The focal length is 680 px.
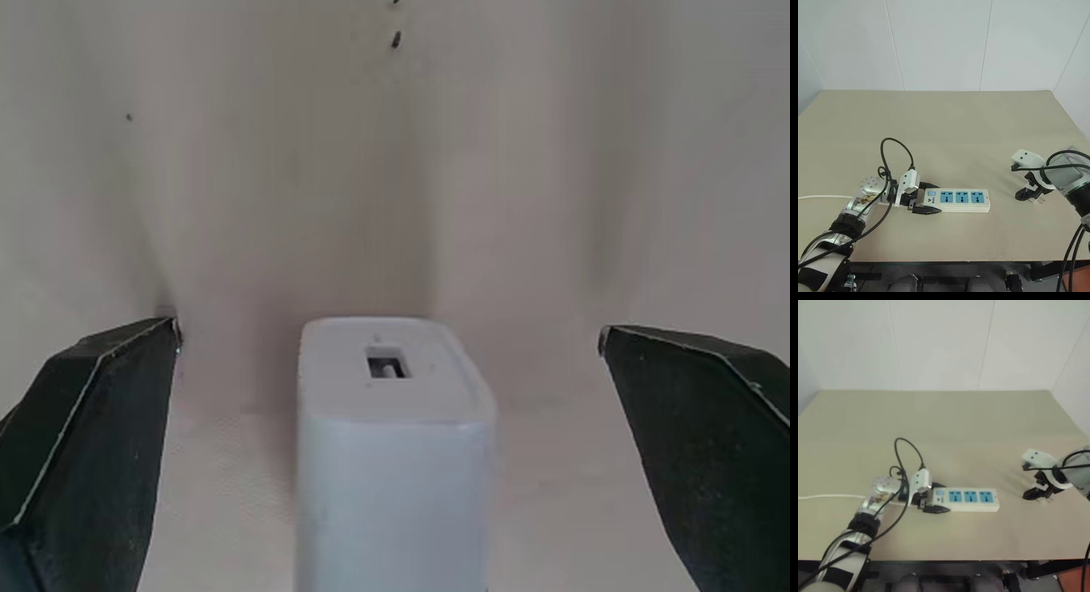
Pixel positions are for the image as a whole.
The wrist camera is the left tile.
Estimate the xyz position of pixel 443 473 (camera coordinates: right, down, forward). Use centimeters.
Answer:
(0.5, 2.0, 7.8)

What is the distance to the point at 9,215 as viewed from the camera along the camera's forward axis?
3.72 inches

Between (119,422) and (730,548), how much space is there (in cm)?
6.9

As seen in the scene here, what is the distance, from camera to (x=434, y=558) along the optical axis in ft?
0.26

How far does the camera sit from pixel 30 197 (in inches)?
3.71

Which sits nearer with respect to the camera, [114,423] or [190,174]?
[114,423]

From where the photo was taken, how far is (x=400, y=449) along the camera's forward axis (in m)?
0.08

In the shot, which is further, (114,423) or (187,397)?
(187,397)

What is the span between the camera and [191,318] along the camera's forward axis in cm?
10.4

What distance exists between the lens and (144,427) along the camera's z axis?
0.08m

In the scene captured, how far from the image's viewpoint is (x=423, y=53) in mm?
100

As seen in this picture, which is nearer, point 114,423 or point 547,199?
point 114,423

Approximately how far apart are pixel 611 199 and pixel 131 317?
0.253 feet

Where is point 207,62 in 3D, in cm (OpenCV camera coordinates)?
(-2.7, -3.3, 9.4)

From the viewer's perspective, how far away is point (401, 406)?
0.261 ft

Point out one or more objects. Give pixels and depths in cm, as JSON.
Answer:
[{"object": "white charger", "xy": [394, 465], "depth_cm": 7.8}]

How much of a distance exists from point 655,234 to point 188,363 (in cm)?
7.8
